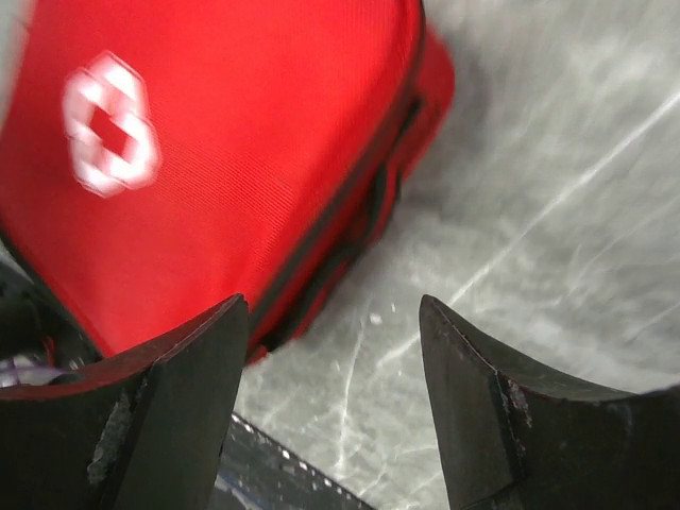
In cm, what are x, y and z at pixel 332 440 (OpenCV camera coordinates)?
(-1.2, 13.7, 30.4)

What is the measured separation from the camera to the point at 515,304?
0.23 meters

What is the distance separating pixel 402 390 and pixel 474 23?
0.22 meters

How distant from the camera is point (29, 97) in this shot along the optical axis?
0.23m

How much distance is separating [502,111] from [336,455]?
255 mm

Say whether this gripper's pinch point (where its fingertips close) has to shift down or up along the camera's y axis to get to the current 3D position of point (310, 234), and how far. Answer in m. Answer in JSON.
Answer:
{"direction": "up", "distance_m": 0.026}

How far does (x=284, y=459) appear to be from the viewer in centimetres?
32.6

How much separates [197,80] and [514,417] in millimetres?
178

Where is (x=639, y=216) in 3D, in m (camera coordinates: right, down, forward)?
(0.142, -0.018, 0.202)

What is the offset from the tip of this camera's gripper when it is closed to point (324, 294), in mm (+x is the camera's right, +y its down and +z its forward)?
(-8, 6, 91)

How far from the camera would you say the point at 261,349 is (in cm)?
22.1

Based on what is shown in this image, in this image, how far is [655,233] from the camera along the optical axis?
0.20 m

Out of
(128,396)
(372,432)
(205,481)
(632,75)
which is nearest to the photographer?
(128,396)

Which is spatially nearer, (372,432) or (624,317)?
(624,317)

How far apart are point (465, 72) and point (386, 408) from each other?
213mm

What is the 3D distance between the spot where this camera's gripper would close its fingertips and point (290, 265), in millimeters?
42

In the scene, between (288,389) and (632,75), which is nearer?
(632,75)

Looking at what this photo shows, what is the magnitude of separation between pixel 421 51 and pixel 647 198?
0.13 meters

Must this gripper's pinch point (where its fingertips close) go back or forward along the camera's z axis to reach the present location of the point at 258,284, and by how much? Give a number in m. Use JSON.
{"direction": "forward", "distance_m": 0.037}

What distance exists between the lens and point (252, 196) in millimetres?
178

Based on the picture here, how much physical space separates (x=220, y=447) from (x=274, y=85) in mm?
131

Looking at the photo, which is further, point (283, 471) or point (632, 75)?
point (283, 471)

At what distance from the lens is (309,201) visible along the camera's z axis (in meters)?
0.17

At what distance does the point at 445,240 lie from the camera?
24.5 centimetres

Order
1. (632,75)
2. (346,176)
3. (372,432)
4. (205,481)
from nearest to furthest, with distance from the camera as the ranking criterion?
(205,481), (346,176), (632,75), (372,432)

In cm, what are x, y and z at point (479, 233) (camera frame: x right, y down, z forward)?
(7.4, -1.1, 23.6)

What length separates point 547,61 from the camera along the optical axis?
0.682 feet
